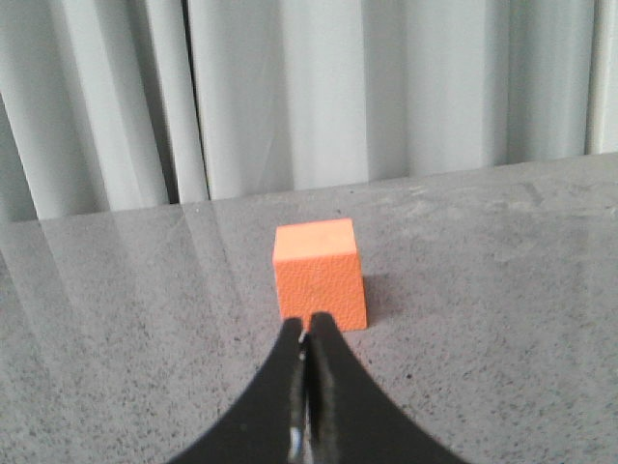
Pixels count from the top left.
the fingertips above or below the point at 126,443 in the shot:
above
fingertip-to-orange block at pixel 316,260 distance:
20 cm
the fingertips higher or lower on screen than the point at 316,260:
lower
